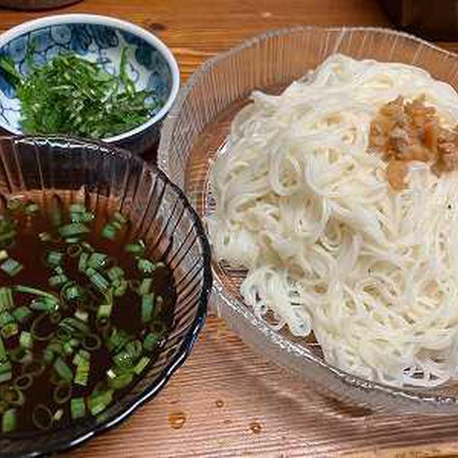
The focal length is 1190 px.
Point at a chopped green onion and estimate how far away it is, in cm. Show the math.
Location: (34, 292)
Edges: (13, 286), (58, 299)
Span in pixels = √((58 − 13)² + (299 − 286)²) = 47 px
Physical span ≈ 2.1 cm
Distance = focal length × physical span / span in pixels = 1190 × 2.1 / 47 = 53.2 cm
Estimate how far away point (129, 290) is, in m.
0.534
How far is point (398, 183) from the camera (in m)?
0.569
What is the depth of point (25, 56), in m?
0.680
